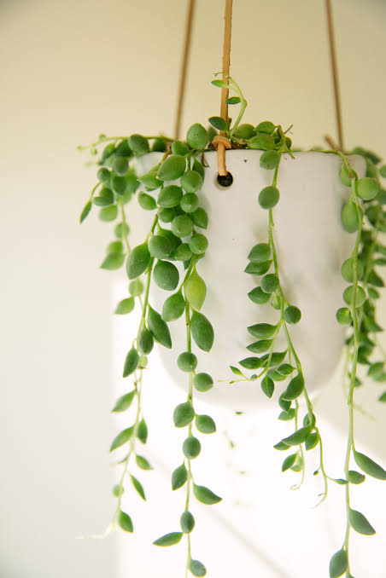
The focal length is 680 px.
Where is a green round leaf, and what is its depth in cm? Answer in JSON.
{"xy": [201, 331], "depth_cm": 33.7}
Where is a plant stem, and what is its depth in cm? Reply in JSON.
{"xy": [353, 362], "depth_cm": 35.4}
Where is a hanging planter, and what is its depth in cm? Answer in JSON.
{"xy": [294, 252], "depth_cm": 35.5}
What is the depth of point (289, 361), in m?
0.353
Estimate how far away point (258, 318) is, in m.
0.361
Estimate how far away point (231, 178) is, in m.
0.344
